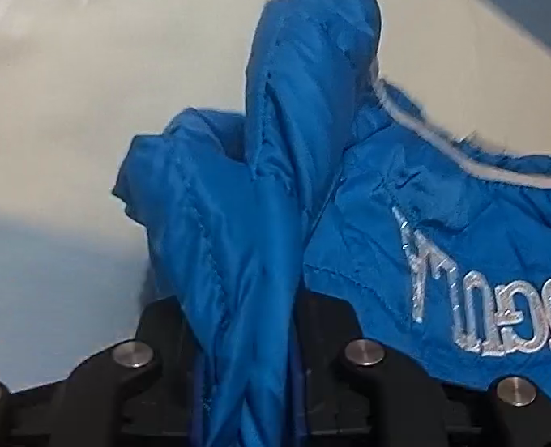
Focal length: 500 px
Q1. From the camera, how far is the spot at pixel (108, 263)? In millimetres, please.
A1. 219

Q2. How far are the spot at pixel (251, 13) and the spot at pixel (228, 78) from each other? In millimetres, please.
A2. 57

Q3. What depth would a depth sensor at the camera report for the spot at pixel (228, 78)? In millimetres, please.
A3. 277

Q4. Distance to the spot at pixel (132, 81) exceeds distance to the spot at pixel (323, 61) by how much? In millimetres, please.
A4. 100

